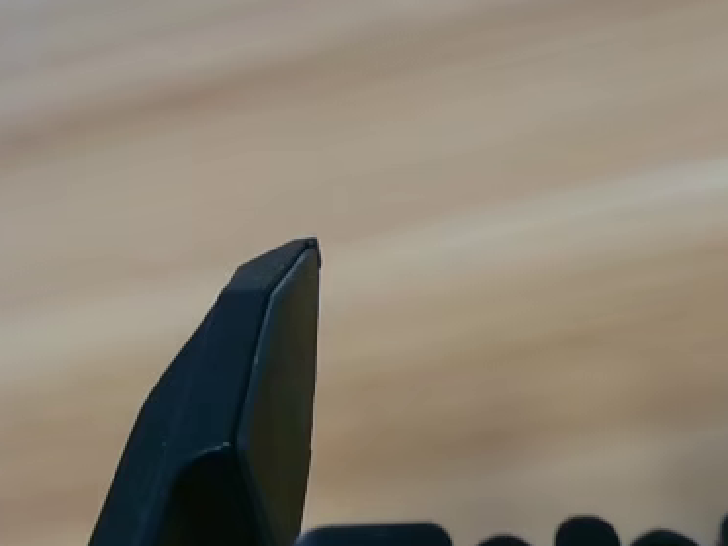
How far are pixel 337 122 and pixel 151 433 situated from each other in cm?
24.3

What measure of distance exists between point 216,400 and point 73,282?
0.228 m

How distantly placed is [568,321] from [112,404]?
0.479 feet

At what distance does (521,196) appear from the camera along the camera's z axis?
0.277 meters

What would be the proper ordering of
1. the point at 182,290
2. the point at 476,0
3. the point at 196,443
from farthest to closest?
1. the point at 476,0
2. the point at 182,290
3. the point at 196,443

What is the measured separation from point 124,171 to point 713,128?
23.5 centimetres

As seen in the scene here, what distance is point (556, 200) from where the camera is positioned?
0.892 ft

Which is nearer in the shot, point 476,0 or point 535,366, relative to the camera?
point 535,366

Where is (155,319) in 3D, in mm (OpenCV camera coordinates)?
(-70, 15, 277)

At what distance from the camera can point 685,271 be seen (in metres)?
0.242

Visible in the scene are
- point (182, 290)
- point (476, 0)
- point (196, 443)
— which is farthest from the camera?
point (476, 0)

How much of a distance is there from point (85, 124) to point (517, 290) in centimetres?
21.5

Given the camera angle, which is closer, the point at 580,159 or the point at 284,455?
the point at 284,455

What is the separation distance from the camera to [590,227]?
0.262 m

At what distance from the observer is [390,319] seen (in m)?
0.261

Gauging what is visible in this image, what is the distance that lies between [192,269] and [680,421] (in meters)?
0.172

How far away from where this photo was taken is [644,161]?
0.893 ft

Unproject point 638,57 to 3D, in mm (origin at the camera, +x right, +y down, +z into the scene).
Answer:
(111, -87, 300)

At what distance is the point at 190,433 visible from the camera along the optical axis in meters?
0.085

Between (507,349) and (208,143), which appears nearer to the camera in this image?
(507,349)

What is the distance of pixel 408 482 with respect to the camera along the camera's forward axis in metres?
0.225

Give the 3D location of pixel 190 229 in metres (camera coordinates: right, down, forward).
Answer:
(-0.064, -0.017, 0.300)

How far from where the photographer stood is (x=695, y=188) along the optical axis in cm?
26.0
